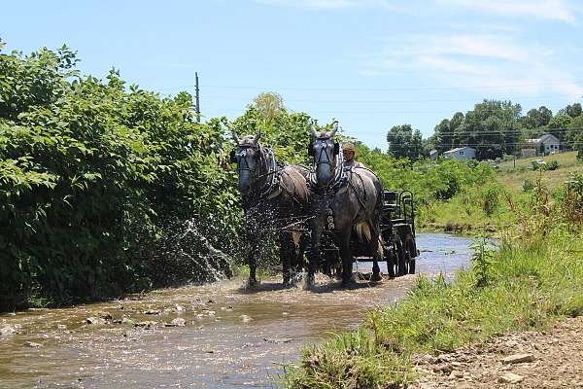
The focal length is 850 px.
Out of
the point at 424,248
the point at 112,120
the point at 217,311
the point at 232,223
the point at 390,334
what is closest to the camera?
the point at 390,334

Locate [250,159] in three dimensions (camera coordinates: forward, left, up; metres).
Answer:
(13.59, 0.66, 0.55)

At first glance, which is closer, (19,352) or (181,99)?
(19,352)

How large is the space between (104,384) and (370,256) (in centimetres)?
882

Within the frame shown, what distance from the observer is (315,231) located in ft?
45.4

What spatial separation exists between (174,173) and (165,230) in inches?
43.5

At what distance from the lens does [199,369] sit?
25.5ft

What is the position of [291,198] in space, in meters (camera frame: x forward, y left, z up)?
(14.44, 0.01, -0.07)

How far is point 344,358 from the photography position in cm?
658

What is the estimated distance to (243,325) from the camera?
10398mm

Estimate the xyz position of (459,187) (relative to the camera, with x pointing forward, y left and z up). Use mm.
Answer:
(49000, -9624, 418)

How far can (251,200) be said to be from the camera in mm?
13898

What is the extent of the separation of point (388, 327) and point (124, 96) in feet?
28.8

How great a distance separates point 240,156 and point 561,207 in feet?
19.7

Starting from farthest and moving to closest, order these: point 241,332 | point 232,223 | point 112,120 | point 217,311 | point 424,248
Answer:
point 424,248 > point 232,223 > point 112,120 > point 217,311 > point 241,332

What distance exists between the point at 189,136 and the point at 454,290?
24.2ft

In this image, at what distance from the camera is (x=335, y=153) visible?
1354 centimetres

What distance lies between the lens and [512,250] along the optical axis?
450 inches

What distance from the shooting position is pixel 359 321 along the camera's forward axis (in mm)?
10305

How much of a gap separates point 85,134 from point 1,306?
2935 mm

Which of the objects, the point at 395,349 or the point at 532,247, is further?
the point at 532,247

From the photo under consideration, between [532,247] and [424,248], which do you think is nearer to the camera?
[532,247]

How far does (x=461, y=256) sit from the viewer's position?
2172 cm
